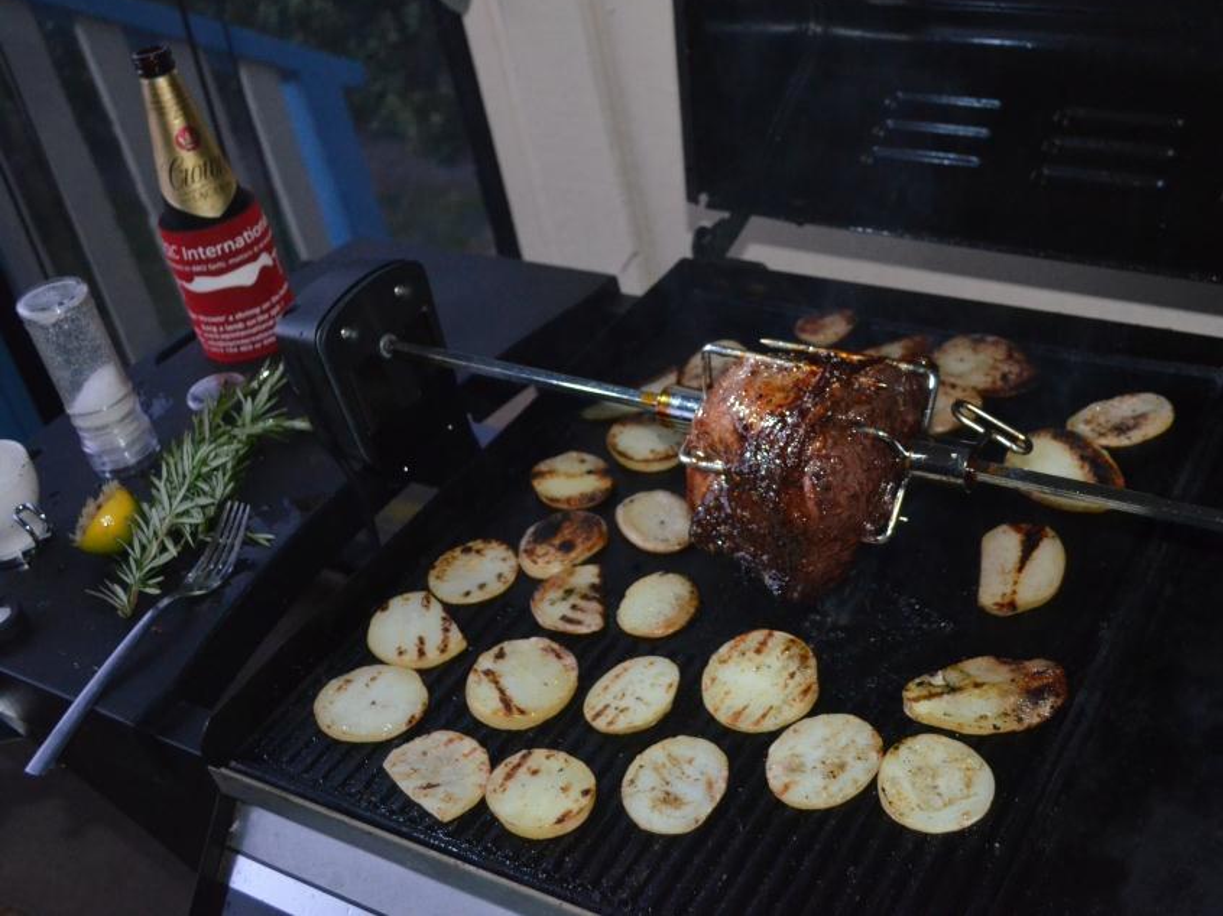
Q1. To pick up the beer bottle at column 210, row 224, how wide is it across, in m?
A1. 0.066 m or so.

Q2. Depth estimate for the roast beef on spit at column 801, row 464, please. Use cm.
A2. That's 85.9 cm.

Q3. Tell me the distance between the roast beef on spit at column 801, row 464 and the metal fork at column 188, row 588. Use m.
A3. roughly 0.338 m

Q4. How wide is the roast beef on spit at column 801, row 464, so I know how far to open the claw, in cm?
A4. Around 13.3 cm across.

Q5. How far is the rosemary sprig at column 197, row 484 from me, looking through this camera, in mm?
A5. I'd say 942 mm.

